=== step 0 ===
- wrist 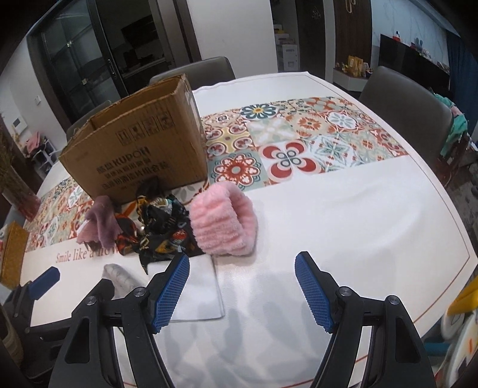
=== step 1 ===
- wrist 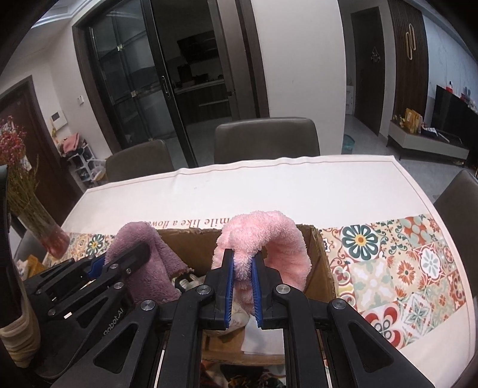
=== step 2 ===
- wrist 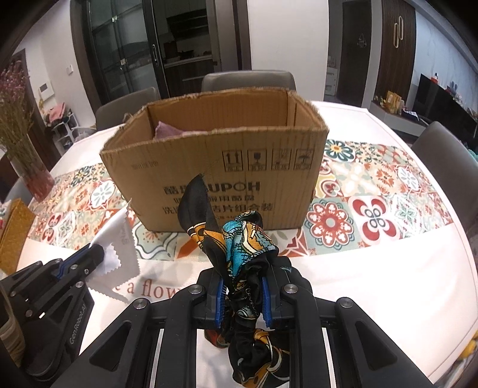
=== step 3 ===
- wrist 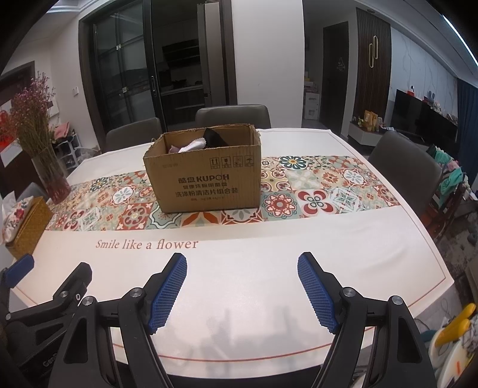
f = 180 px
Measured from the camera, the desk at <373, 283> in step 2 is 0.189 metres away.
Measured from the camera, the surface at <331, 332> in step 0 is 0.059 metres away.
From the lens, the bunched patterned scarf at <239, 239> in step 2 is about 0.099 metres away.
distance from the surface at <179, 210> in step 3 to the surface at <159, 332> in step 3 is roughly 0.274 metres
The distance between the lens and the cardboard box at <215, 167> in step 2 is 0.168 metres.
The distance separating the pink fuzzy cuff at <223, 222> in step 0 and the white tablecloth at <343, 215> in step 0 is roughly 0.167 metres.
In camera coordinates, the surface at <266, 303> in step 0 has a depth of 0.182 metres.
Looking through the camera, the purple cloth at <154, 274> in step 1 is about 0.153 metres away.
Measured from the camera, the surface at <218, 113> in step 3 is 0.835 metres away.
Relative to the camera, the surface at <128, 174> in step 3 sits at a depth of 0.593 metres.
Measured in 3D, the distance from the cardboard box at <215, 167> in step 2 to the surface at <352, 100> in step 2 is 3.383 metres.
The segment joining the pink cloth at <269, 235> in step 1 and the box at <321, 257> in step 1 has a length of 0.100 metres.
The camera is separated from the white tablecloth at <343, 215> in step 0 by 0.228 metres.
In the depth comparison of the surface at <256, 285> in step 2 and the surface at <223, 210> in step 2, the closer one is the surface at <256, 285> in step 2.
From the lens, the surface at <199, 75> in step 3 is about 2.975 metres away.
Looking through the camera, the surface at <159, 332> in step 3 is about 0.222 metres away.
